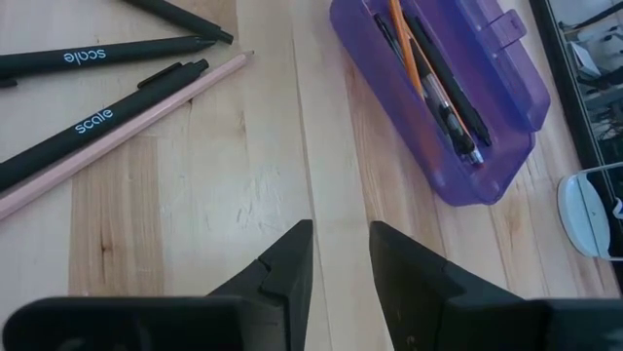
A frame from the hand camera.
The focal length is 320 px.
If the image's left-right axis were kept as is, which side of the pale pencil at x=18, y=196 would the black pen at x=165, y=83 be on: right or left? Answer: Right
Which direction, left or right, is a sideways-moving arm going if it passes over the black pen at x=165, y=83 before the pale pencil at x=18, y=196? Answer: Left
